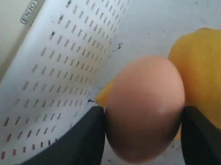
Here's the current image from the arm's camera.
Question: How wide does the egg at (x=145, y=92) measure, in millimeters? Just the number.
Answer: 38

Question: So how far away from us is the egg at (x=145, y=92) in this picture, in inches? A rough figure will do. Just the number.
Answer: 4

